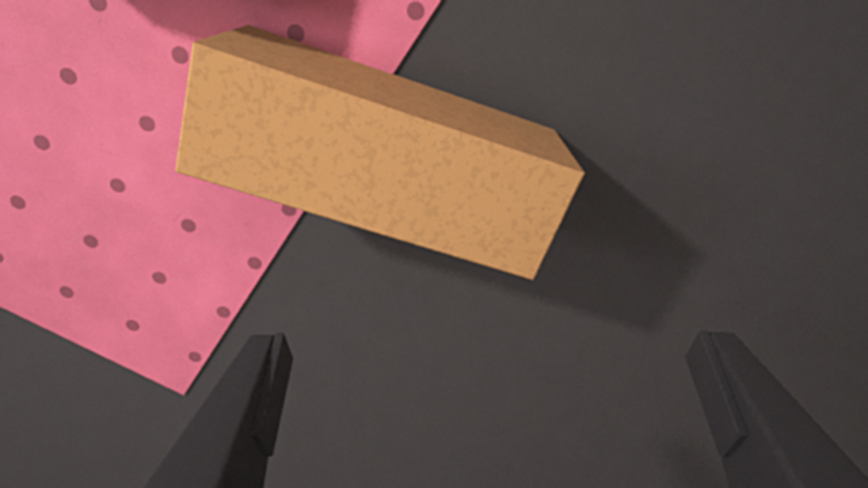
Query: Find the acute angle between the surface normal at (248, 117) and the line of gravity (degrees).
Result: 0
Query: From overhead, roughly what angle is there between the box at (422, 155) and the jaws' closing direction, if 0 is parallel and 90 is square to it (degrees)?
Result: 20
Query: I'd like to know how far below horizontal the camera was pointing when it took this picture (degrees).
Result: 64
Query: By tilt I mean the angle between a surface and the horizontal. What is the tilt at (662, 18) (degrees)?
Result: 0
